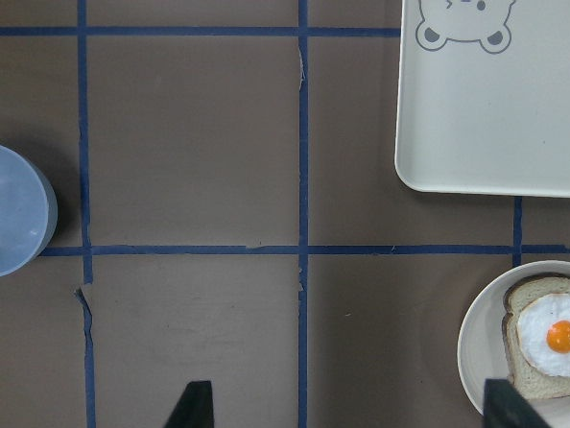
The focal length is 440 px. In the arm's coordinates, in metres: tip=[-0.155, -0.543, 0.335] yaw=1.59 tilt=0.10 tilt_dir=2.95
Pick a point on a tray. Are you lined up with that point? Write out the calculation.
Tray: at (506, 109)
Where the gripper would land: (317, 280)
Offset right in the image ~ 0.210 m
Offset up in the image ~ 0.184 m
Image right, in the arm's axes = (cos(yaw), sin(yaw)) = (cos(1.59), sin(1.59)) = (-0.019, 1.000)
Image up, in the arm's axes = (-sin(yaw), cos(yaw)) = (-1.000, -0.019)
Move = offset right * image right + offset up * image up = 0.210 * (-0.019, 1.000) + 0.184 * (-1.000, -0.019) = (-0.188, 0.207) m
Target = tip + move = (-0.155, -0.543) + (-0.188, 0.207) = (-0.343, -0.336) m
Length of the move = sqrt((-0.188)**2 + 0.207**2) = 0.280 m
Lined up (within 0.02 m)? 0.280 >= 0.02, so no
